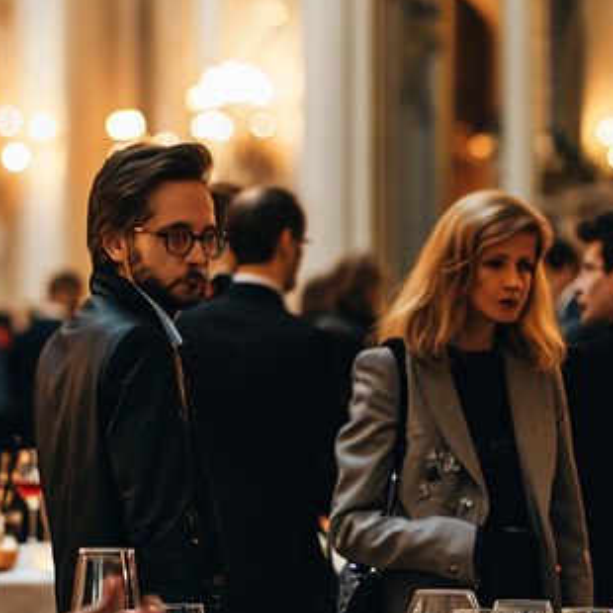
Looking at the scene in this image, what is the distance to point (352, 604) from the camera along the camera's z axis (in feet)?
14.8

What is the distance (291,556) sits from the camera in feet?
19.3

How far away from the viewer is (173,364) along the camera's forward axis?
4.28 metres

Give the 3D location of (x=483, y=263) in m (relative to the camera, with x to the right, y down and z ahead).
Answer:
(0.37, -0.09, 4.60)

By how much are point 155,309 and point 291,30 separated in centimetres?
978

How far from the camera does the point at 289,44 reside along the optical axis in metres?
13.9

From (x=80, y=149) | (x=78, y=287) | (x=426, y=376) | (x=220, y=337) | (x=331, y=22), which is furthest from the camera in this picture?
(x=80, y=149)

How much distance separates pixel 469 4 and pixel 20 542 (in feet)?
24.2

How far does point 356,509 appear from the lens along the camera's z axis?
4527 mm

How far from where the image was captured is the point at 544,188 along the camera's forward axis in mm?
13033

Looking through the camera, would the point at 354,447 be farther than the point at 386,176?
No

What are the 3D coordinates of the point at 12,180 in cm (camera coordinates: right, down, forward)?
(-221, -95, 1674)

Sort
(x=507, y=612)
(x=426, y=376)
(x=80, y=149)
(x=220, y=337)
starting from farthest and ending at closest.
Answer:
1. (x=80, y=149)
2. (x=220, y=337)
3. (x=426, y=376)
4. (x=507, y=612)

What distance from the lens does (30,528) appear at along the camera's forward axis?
285 inches

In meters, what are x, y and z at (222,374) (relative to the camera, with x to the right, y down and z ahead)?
(-0.22, 0.18, 5.75)

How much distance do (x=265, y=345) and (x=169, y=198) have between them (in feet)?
4.75

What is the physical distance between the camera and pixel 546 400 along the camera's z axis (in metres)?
4.62

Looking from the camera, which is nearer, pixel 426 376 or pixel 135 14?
pixel 426 376

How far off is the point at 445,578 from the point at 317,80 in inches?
366

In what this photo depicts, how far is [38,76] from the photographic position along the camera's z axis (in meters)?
16.5

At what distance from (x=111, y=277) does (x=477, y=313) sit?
0.80 metres

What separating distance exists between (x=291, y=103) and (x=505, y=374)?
30.7ft
